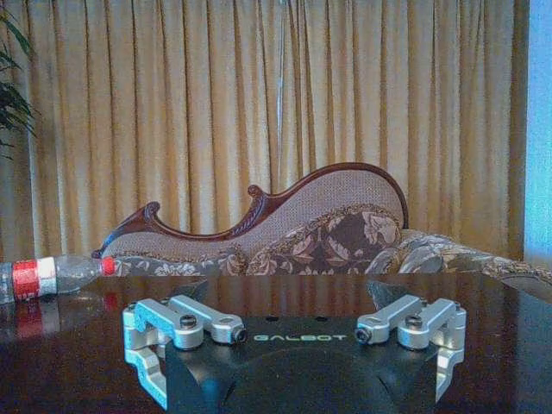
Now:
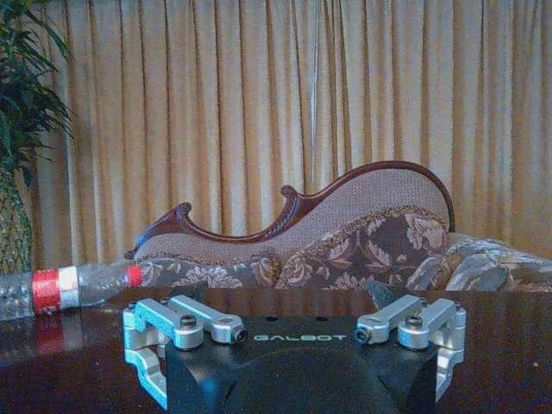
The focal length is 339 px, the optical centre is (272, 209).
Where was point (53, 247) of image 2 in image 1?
[13, 248]
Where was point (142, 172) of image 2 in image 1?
[109, 172]
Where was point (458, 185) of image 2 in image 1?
[412, 185]
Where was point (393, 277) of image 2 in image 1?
[351, 270]
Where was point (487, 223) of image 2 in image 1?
[439, 221]
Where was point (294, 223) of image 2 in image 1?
[260, 221]
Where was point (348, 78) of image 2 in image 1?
[312, 83]
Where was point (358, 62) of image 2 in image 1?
[321, 68]
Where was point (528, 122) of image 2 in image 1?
[474, 129]
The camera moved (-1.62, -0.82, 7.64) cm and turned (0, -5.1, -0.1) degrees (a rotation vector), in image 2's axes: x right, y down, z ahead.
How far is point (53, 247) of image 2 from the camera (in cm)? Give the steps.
Same point in image 1: (13, 248)
Lens distortion: small
Without the rotation = (13, 248) rotated by (0, 5.1, 0.1) degrees = (58, 245)
Shift in x = 58 - 53 = 5 px, too small to triangulate
Estimated depth ≈ 247.2 cm
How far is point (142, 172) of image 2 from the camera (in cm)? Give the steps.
Same point in image 1: (109, 172)
Lens distortion: small
Without the rotation = (109, 172) rotated by (0, 5.1, 0.1) degrees = (145, 173)
Shift in x = 145 - 142 = 3 px, too small to triangulate
Estimated depth ≈ 237.3 cm
